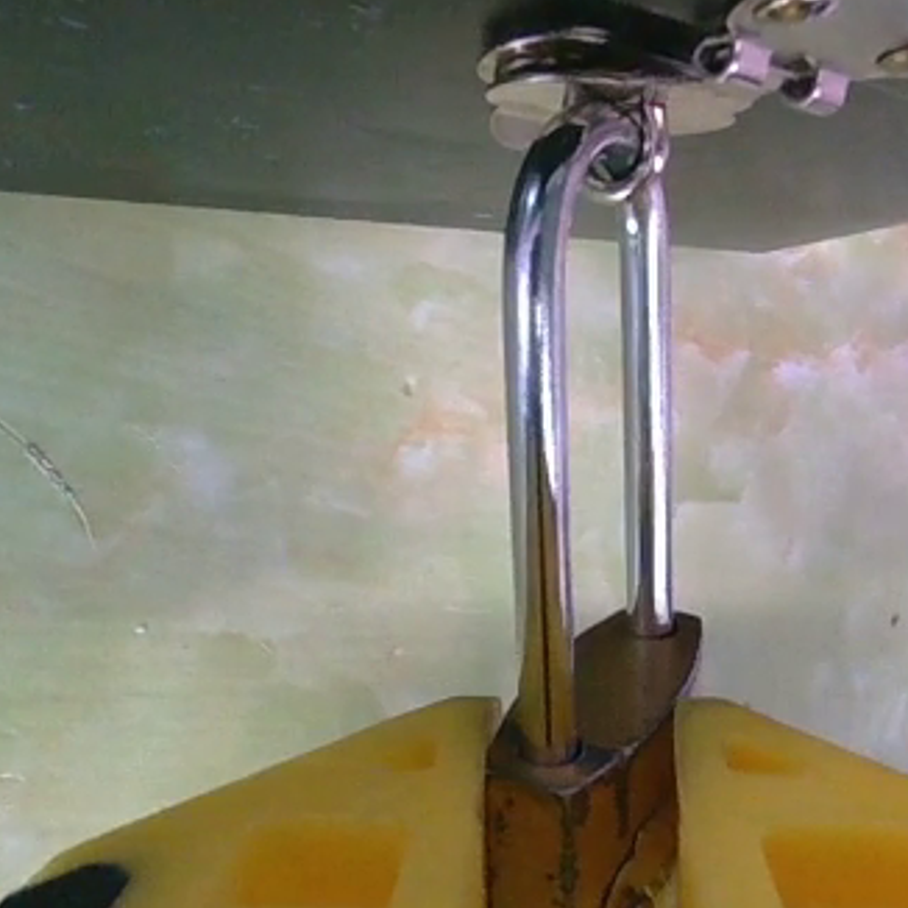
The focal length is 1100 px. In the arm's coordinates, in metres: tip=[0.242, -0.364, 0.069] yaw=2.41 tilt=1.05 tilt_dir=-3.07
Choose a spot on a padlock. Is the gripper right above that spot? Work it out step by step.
Padlock: pixel (580, 767)
Going straight down, the gripper lands at: (583, 692)
Error right in the image ≈ -0.013 m
Error up in the image ≈ -0.004 m
Image right, in the arm's axes = (cos(yaw), sin(yaw)) = (cos(2.41), sin(2.41)) = (-0.744, 0.668)
Image up, in the arm's axes = (-sin(yaw), cos(yaw)) = (-0.668, -0.744)
Move = error right · image right + error up · image up = -0.013 · (-0.744, 0.668) + (-0.004) · (-0.668, -0.744) = (0.012, -0.006) m
New position = tip + move = (0.242, -0.364) + (0.012, -0.006) = (0.254, -0.370) m
Distance to move = √(0.012² + (-0.006)²) = 0.013 m
Lined up (within 0.02 m)? 0.013 < 0.02, so yes
